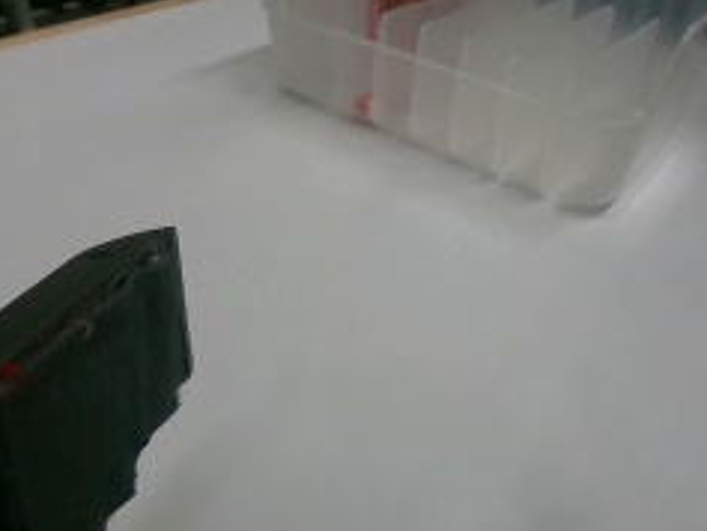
<question>Give the depth of the surface at 168,493 relative to the camera.</question>
<answer>18.7 cm.</answer>
<question>Say the depth of the surface at 538,266.</question>
<answer>26.7 cm.</answer>
<question>Report the point-to-point distance between the surface at 404,320 and the surface at 168,493.</question>
<answer>9.7 cm.</answer>
<question>I'd like to know how much farther the surface at 258,159 is than the surface at 445,440 from where the camera is.</question>
<answer>12.8 cm.</answer>
<question>Judge whether the surface at 249,431 lies more than 36 cm away from the camera. Write 1 for yes and 0 for no.</question>
<answer>0</answer>
<question>What's the range from the camera to the surface at 404,320?</question>
<answer>24.1 cm.</answer>
<question>please estimate depth for the surface at 616,16</question>
<answer>36.0 cm.</answer>
<question>I need the actual distance from the surface at 258,159 to the surface at 616,16, not the on-screen one.</question>
<answer>22.4 cm.</answer>
